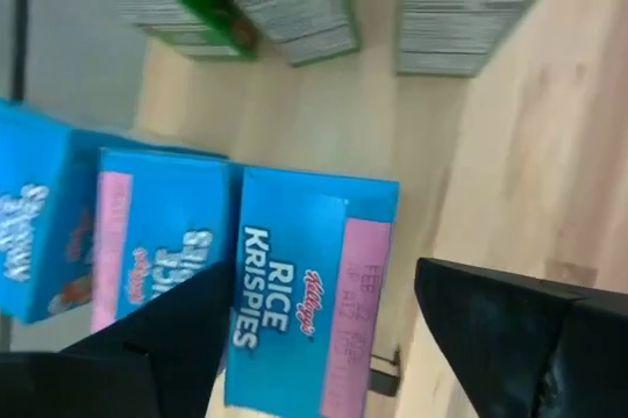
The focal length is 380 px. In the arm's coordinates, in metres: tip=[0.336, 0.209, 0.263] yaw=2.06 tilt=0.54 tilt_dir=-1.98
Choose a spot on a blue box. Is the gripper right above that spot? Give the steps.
Blue box: at (313, 289)
Spot straight below the gripper: (323, 278)
Error right in the image ≈ 0.000 m
Error up in the image ≈ -0.002 m
Image right, in the arm's axes = (cos(yaw), sin(yaw)) = (cos(2.06), sin(2.06)) = (-0.470, 0.883)
Image up, in the arm's axes = (-sin(yaw), cos(yaw)) = (-0.883, -0.470)
Move = error right × image right + error up × image up = 0.000 × (-0.470, 0.883) + (-0.002) × (-0.883, -0.470) = (0.002, 0.001) m
New position = tip + move = (0.336, 0.209) + (0.002, 0.001) = (0.338, 0.210) m
Distance to move = √(0.002² + 0.001²) = 0.002 m
Lined up (within 0.02 m)? 0.002 < 0.02, so yes
